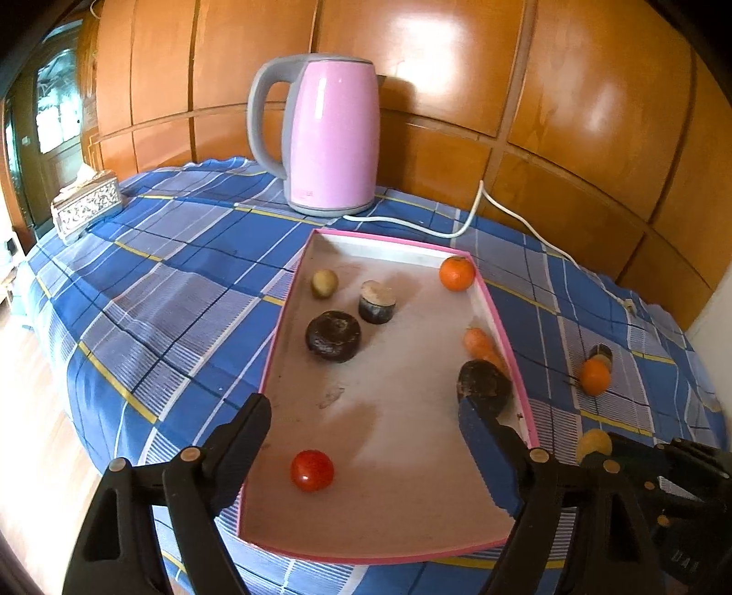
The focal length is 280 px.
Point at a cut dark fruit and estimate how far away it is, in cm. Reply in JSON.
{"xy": [600, 352], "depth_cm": 23.9}
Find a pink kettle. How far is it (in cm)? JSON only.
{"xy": [329, 137], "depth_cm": 30.9}
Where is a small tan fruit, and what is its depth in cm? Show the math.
Location: (324, 283)
Edges: (324, 269), (324, 299)
Span in the image = 299 - 269 = 30 px
Real span: about 2.7 cm
Distance = focal length * real span / span in the image = 280 * 2.7 / 30 = 25.2 cm
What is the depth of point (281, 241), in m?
0.34
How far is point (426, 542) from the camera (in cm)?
12.9
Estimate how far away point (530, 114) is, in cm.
32.5
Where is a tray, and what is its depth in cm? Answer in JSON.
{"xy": [497, 330], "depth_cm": 23.1}
